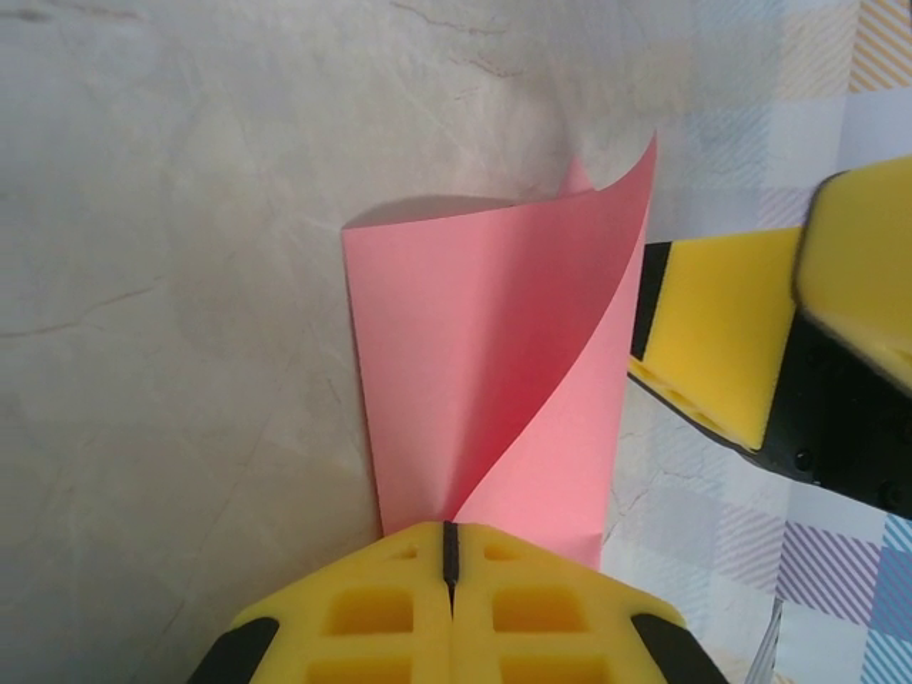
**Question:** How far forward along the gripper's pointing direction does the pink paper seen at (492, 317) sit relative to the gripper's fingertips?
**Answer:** ~22 mm

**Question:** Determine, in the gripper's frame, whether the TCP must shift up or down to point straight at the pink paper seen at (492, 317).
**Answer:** up

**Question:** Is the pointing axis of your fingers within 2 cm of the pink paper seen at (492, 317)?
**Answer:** no

